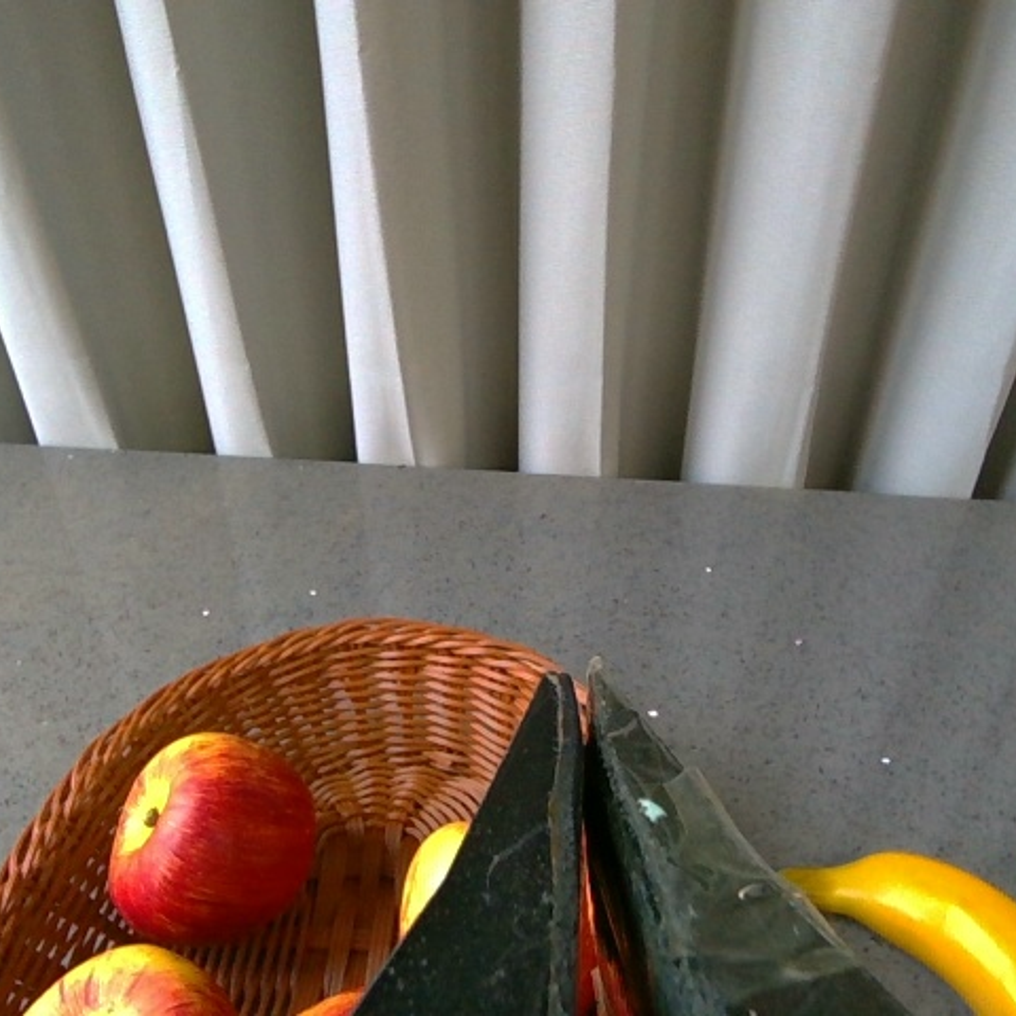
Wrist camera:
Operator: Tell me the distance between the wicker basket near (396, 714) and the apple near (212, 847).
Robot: 12.6 cm.
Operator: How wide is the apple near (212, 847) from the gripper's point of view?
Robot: 7.2 cm.
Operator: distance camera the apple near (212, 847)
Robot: 28.9 cm.
